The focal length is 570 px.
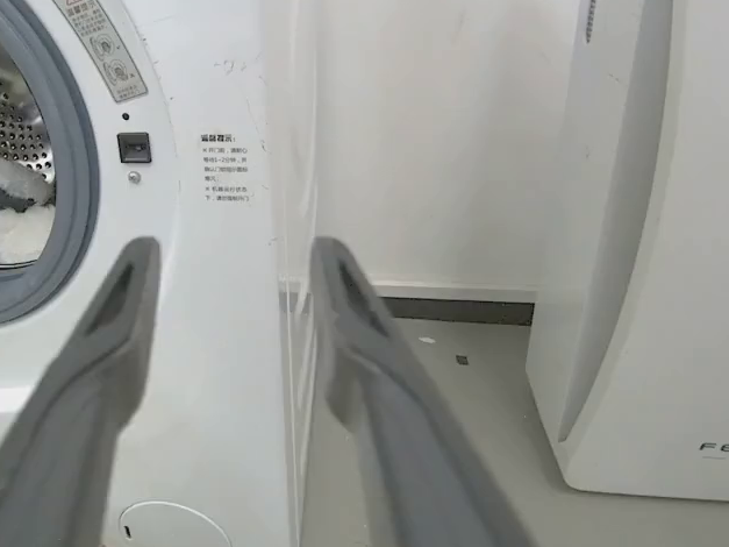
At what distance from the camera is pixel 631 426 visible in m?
0.680

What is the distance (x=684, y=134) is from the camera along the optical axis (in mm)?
506

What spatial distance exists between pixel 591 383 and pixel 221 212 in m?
0.487

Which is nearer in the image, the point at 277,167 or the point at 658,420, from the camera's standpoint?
the point at 277,167

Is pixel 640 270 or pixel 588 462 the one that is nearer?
pixel 640 270

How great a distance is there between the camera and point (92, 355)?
0.265ft

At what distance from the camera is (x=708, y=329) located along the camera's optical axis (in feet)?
1.980

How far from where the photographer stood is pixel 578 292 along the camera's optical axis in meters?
0.672

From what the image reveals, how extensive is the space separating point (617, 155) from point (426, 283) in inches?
18.46

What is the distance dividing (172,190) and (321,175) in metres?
0.533

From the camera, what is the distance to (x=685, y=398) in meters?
0.654

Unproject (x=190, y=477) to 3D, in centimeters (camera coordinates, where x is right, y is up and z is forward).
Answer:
(-15.3, -18.2, 50.3)

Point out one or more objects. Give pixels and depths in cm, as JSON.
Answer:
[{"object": "plush toy", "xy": [4, 226], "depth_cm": 54.7}]

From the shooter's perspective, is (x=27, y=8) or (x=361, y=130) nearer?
(x=27, y=8)

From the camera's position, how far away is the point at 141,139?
36.4 centimetres

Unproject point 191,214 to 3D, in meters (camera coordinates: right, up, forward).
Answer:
(-0.115, 0.039, 0.371)

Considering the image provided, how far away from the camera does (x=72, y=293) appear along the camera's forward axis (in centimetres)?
42.8

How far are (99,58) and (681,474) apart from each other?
2.373 feet
